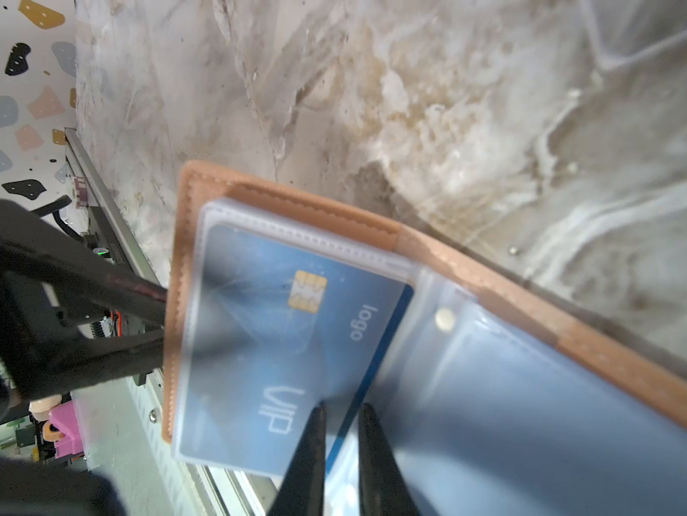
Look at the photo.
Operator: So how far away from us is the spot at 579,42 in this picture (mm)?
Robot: 58 mm
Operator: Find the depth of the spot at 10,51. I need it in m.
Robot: 0.369 m
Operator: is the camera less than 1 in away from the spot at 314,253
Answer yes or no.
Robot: No
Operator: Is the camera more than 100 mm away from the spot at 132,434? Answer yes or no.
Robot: Yes
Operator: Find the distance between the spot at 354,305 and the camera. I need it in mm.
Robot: 78 mm
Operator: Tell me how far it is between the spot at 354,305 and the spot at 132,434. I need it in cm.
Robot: 35.5 cm
